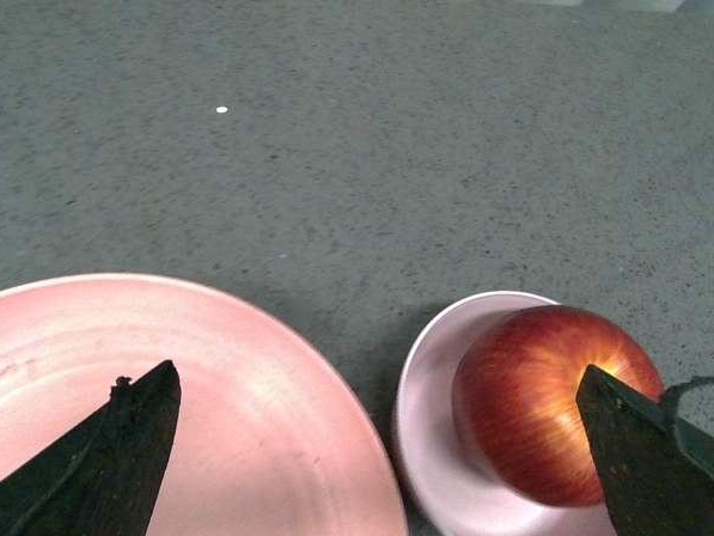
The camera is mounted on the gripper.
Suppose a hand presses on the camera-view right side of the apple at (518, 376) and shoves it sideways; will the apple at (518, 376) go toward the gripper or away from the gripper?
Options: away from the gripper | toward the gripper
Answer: toward the gripper
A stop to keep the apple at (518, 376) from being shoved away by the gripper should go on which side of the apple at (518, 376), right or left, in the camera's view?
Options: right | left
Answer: right
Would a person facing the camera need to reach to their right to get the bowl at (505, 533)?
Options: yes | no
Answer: no
